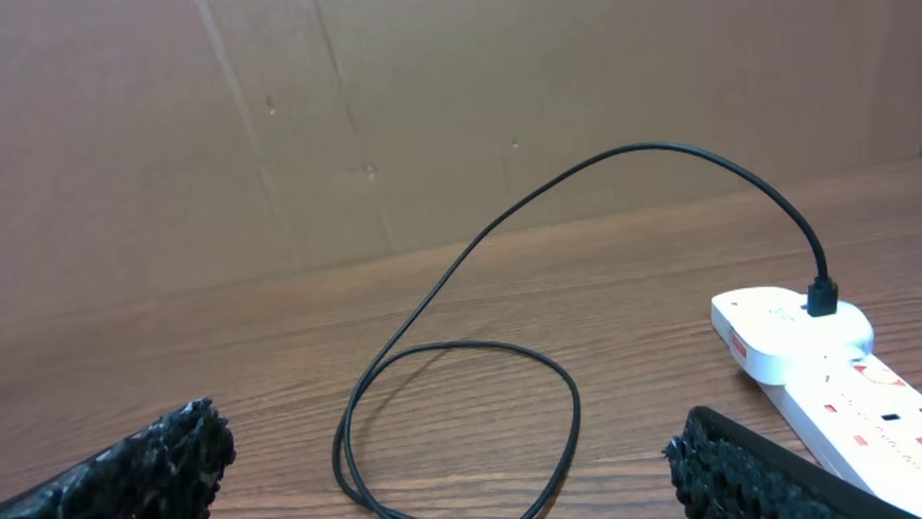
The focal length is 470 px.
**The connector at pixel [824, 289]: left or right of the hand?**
It's right for the connector at pixel [824, 289].

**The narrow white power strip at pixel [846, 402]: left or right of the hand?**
It's right for the narrow white power strip at pixel [846, 402].

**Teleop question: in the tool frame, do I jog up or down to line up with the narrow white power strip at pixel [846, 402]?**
In the gripper frame, the vertical direction toward the narrow white power strip at pixel [846, 402] is down.

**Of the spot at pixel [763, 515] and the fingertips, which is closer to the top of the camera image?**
The fingertips are nearer the top of the camera image than the spot at pixel [763, 515].

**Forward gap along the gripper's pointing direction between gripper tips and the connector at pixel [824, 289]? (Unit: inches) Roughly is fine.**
About 6in.

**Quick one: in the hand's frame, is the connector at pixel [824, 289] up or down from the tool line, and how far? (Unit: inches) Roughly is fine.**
The TCP, moving up or down in gripper coordinates to center on the connector at pixel [824, 289], needs to go 2in down.

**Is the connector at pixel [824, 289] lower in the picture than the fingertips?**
No.

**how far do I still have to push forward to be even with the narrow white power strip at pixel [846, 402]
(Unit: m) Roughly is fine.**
0.13m ahead.

